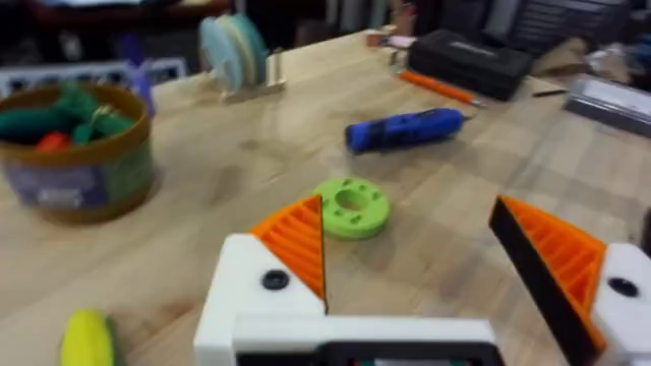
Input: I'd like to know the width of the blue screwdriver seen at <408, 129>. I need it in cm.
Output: Maybe 4.8 cm.
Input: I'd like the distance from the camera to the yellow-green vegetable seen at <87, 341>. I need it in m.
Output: The camera is 0.253 m from the yellow-green vegetable seen at <87, 341>.
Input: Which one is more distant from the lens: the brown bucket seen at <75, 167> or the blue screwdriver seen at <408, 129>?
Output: The more distant is the blue screwdriver.
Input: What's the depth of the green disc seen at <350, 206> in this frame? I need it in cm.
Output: 43.6 cm, roughly.
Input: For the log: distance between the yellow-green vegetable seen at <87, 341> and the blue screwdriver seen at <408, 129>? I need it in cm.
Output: The distance is about 44.8 cm.
